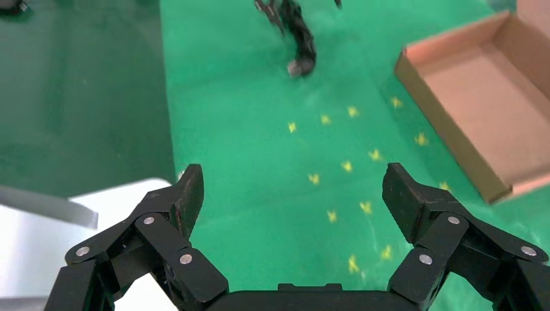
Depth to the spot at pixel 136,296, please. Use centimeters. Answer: 33.0 centimeters.
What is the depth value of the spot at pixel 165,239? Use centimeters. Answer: 8.9 centimeters.
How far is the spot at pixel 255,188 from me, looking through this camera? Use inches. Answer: 15.4 inches.
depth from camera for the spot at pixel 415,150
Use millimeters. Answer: 405 millimeters.
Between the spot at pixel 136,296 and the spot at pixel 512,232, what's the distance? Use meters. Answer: 0.465 meters.
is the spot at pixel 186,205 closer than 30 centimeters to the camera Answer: Yes.
